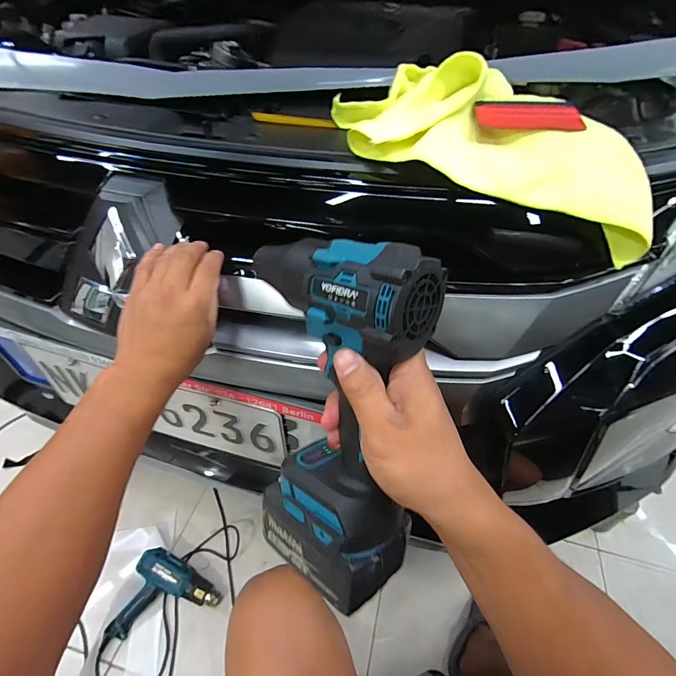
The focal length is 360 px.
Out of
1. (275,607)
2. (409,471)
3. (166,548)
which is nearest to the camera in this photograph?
(409,471)

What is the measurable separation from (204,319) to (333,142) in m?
0.25

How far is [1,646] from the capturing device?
0.655 ft

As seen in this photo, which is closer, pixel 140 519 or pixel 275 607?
pixel 275 607

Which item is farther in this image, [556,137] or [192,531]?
[192,531]

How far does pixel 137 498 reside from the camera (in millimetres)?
1146

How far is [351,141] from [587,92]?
41.2cm

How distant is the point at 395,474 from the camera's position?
20.3 cm

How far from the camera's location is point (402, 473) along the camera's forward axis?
7.96 inches

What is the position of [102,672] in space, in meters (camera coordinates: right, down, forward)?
(-0.555, 0.791, 0.828)

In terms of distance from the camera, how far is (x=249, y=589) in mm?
462

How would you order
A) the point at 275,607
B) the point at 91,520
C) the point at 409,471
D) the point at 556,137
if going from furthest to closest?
the point at 275,607 > the point at 556,137 > the point at 91,520 > the point at 409,471

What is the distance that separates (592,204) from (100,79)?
75.7cm

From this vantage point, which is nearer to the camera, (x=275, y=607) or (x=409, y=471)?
(x=409, y=471)

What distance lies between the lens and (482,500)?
0.687 feet

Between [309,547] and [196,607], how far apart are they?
922mm

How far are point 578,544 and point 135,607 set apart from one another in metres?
1.22

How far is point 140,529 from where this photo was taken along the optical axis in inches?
40.28

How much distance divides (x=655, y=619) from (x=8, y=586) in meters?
1.40

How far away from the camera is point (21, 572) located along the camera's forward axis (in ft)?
0.72

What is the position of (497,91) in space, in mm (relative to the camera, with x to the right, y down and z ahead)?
(175, -270, 412)

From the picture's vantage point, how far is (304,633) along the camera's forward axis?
1.398 feet

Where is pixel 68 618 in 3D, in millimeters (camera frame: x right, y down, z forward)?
(-183, 191, 240)
